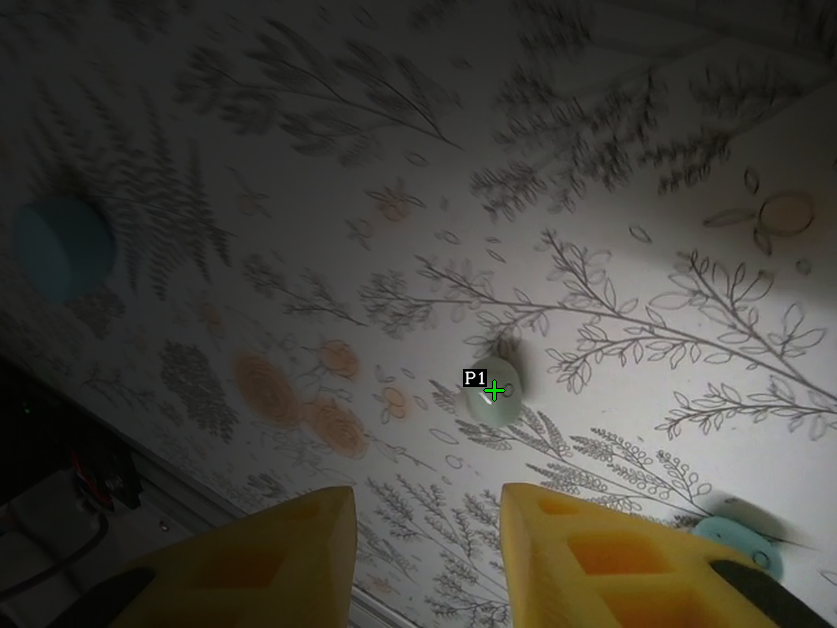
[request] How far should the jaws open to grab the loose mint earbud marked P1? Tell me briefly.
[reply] Looks like 1.6 centimeters.
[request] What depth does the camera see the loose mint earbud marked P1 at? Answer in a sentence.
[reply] It's 14.5 centimeters away.
